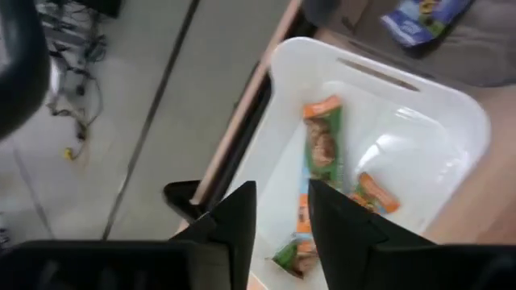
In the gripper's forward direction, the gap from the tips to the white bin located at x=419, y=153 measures 10 cm.
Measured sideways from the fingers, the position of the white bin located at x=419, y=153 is 12 cm to the right.
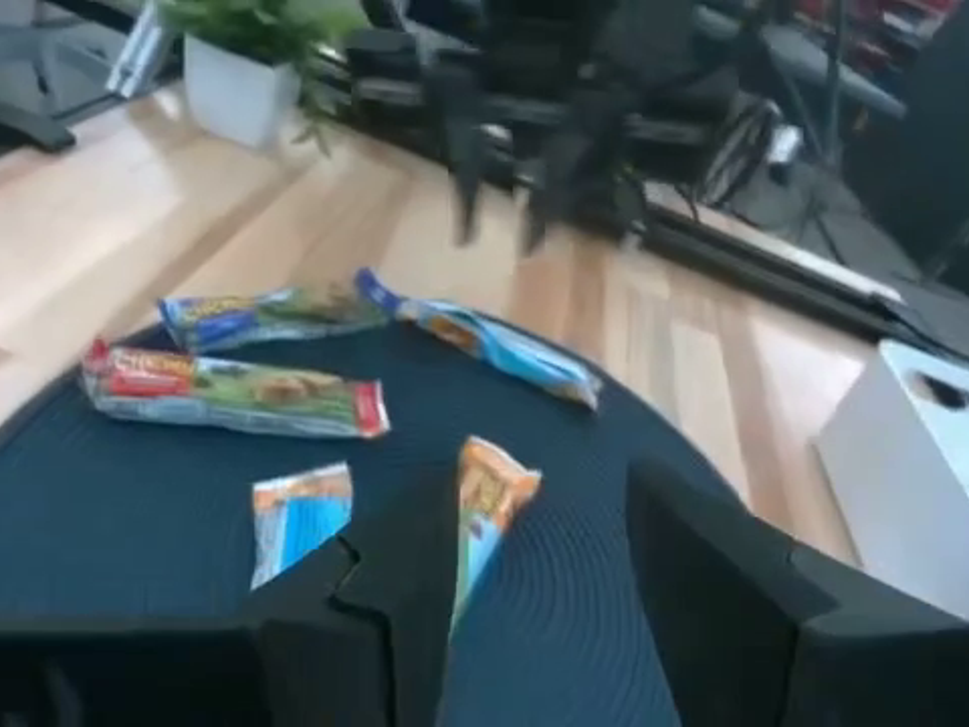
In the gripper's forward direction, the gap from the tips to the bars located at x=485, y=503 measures 16 cm.
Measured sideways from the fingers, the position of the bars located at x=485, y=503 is 1 cm to the left.
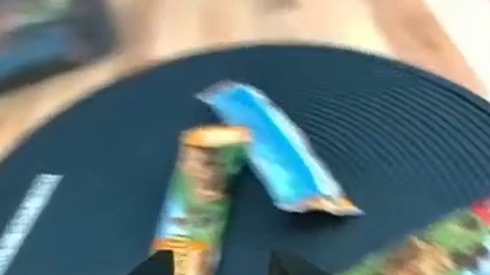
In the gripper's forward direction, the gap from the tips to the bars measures 12 cm.
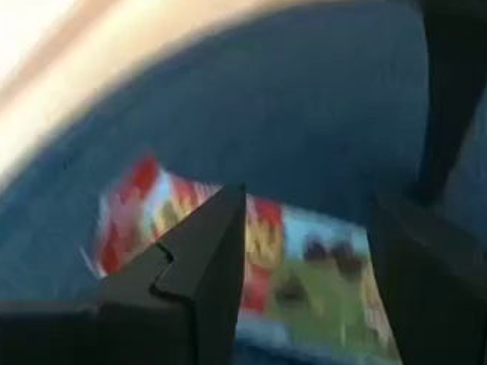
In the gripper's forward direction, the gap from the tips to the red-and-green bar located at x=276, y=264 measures 1 cm.
